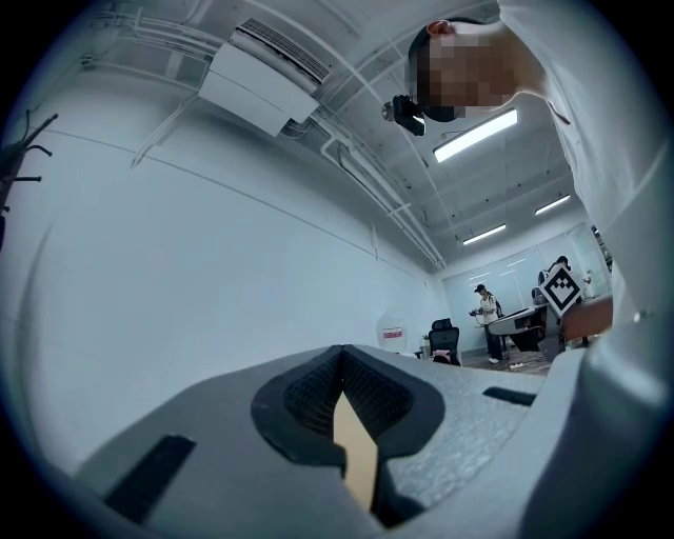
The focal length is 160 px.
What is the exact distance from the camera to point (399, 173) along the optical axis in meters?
2.810

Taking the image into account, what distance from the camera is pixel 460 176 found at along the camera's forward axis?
2.742m

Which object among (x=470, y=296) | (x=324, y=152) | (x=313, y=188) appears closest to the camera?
(x=324, y=152)

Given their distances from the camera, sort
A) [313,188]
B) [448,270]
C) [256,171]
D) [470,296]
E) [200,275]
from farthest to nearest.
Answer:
[448,270] → [470,296] → [313,188] → [256,171] → [200,275]

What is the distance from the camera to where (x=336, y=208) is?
6.421 ft

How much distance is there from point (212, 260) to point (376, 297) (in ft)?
5.656

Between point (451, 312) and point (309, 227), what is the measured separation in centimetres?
520.9

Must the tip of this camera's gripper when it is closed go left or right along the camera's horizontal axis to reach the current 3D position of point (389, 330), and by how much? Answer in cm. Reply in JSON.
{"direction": "right", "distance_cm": 52.9}

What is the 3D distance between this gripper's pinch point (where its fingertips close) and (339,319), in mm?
1312

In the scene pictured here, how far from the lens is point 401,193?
2.279 metres

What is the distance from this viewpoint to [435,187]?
216.8 cm

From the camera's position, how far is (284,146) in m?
1.611

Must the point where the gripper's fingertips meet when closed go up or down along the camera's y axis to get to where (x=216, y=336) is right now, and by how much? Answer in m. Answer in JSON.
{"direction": "down", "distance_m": 0.303}

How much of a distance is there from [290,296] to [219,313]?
0.472 meters

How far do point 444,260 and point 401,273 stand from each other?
3.113 metres

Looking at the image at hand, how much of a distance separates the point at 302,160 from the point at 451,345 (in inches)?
133.98

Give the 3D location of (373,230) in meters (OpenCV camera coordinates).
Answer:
(0.554, -0.627, 2.557)

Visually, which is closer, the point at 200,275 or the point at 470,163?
the point at 200,275

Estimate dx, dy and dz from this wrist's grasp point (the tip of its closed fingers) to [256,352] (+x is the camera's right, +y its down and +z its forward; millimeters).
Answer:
(-483, 429, 676)

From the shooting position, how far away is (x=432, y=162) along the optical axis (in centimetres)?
246.6

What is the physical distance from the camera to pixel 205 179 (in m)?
0.844

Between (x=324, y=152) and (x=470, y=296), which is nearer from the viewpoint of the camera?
(x=324, y=152)

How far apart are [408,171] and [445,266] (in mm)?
3563

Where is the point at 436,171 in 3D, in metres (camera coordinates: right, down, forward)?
(1.976, -1.984, 2.665)

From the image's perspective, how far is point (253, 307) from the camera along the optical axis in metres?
0.870

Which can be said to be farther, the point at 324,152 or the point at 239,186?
the point at 324,152

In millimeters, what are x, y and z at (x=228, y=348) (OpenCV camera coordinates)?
(-589, 429, 684)
